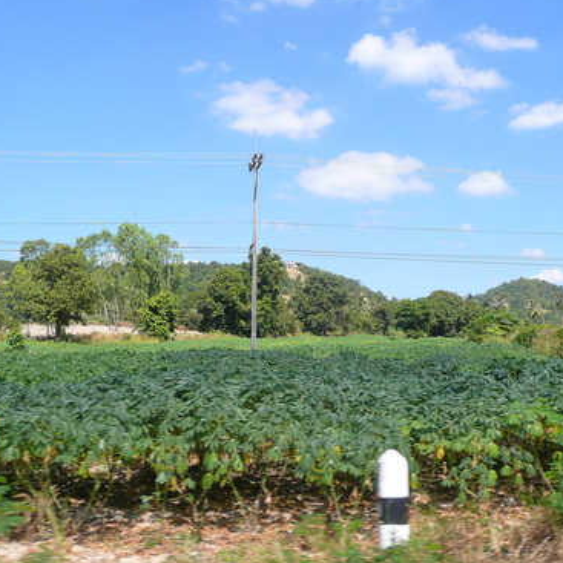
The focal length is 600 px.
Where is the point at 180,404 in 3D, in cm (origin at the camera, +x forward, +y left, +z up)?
(442, 72, -88)

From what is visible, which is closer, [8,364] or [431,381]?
[431,381]

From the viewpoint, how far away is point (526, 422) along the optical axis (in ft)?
14.2

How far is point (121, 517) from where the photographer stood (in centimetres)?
473

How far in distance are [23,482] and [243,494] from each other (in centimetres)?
163

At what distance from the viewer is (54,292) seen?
49.5m

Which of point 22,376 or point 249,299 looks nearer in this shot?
point 22,376

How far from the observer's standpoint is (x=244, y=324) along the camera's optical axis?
57920 millimetres

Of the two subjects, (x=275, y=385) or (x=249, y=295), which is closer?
(x=275, y=385)

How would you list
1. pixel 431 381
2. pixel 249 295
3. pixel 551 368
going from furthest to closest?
pixel 249 295, pixel 551 368, pixel 431 381

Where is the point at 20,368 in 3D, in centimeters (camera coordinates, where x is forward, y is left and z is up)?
(1316, 539, -182)

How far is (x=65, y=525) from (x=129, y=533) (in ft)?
1.48

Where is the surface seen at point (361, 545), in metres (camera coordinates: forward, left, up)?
(3.88, -0.52, -1.71)

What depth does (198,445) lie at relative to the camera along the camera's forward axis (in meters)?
4.49

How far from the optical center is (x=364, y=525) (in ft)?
14.0

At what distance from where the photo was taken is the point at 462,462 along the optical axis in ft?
13.9

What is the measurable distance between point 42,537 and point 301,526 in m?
1.79

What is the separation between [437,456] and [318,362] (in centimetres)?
750

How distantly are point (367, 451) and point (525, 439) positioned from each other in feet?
5.51

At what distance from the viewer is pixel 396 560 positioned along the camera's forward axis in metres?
3.31

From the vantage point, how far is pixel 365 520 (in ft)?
14.3

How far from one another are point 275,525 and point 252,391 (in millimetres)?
1019

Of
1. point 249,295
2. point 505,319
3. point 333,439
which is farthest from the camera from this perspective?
point 249,295
